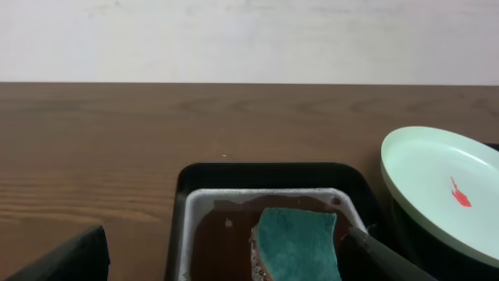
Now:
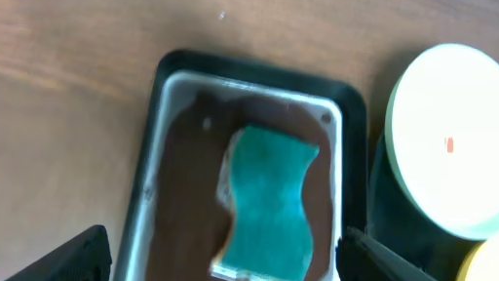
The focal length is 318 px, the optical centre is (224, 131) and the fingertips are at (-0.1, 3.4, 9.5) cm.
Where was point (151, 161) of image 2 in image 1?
[182, 261]
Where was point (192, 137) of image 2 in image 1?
[217, 235]
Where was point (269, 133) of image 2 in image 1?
[285, 208]
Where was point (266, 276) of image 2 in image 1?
out of view
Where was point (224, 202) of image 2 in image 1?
out of view
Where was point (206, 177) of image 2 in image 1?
[238, 265]
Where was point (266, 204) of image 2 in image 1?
[303, 268]
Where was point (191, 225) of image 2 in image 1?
out of view
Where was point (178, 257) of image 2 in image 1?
out of view
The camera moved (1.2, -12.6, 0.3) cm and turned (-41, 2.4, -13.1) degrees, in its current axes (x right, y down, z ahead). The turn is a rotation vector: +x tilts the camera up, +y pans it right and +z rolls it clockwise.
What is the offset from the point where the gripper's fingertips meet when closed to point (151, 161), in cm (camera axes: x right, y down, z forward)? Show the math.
Same point in image 1: (182, 261)
Lens distortion: small
Without the rotation = (182, 261) rotated by (41, -2.4, 13.1) degrees = (167, 10)
Disparity in y = 10 - 161 = -151 px
Pixels from centre = 10 - 131 = -121 px
Depth = (focal length · move down - pixels from centre · move ahead) / disparity = (318 · (-12.6) - (-121) · 0.3) / (-151) = (-4006.8 - (-36.3)) / (-151) = -3970.5 / (-151) = 26.3 cm
Right of the camera = (x - centre x) · depth / focal length = (151 - 224) · 26.3 / 318 = -6.0 cm
Down from the camera = (y - centre y) · depth / focal length = (161 - 131) · 26.3 / 318 = 2.5 cm
From the fingertips = (right, down, depth) - fingertips = (-6.0, 2.5, 26.3) - (-0.1, 3.4, 9.5) = (-5.9, -0.9, 16.8) cm
Between the fingers? no
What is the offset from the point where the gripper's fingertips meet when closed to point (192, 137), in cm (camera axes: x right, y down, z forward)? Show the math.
Same point in image 1: (217, 235)
Lens distortion: small
Without the rotation = (217, 235) rotated by (41, -2.4, 13.1) degrees = (206, -8)
Disparity in y = -8 - 137 = -145 px
Pixels from centre = -8 - 131 = -139 px
Depth = (focal length · move down - pixels from centre · move ahead) / disparity = (318 · (-12.6) - (-139) · 0.3) / (-145) = (-4006.8 - (-41.7)) / (-145) = -3965.1 / (-145) = 27.3 cm
Right of the camera = (x - centre x) · depth / focal length = (192 - 224) · 27.3 / 318 = -2.7 cm
Down from the camera = (y - centre y) · depth / focal length = (137 - 131) · 27.3 / 318 = 0.5 cm
From the fingertips = (right, down, depth) - fingertips = (-2.7, 0.5, 27.3) - (-0.1, 3.4, 9.5) = (-2.6, -2.9, 17.8) cm
Between the fingers? no
